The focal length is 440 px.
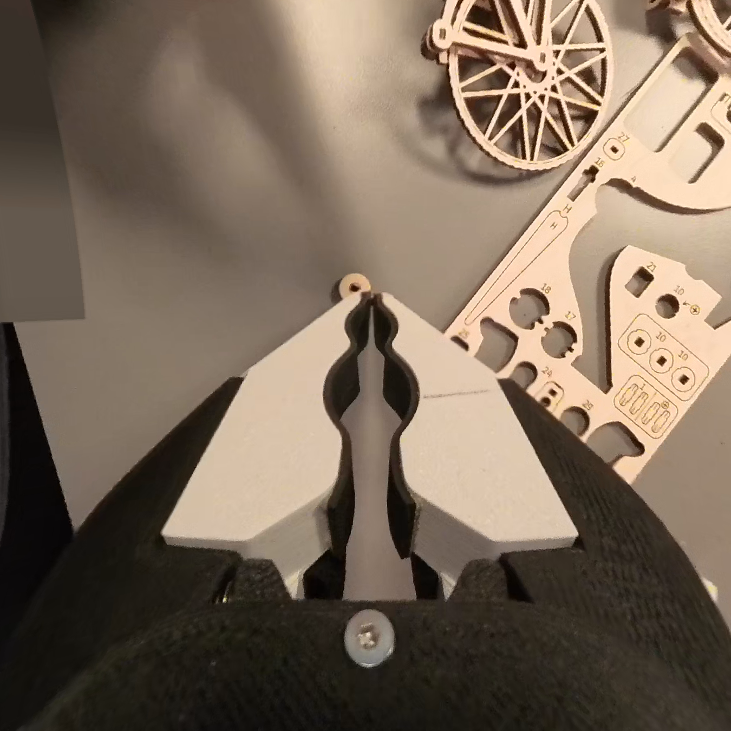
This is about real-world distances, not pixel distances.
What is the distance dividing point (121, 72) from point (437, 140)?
115 mm

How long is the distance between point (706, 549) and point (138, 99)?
270 mm

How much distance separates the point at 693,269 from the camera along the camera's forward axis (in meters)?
0.163

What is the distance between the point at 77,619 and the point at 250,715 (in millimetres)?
28

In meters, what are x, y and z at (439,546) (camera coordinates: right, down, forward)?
(0.012, 0.029, 0.072)

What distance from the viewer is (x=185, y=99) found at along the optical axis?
0.150 metres

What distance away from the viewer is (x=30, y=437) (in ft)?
0.696

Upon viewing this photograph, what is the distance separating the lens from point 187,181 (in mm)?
153

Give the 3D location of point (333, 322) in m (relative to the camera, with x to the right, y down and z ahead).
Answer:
(-0.008, -0.012, 0.115)

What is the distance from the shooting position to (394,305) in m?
0.122

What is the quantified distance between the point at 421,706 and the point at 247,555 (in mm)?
30

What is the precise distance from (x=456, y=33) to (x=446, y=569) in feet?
0.492

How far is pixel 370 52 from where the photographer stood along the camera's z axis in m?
0.152

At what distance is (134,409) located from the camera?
0.520 ft

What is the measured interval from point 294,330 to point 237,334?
0.021m

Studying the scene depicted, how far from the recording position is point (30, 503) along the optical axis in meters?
0.213

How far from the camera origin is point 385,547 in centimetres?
16.6

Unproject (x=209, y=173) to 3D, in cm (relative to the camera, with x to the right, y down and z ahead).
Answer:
(-5.6, -7.0, 15.3)
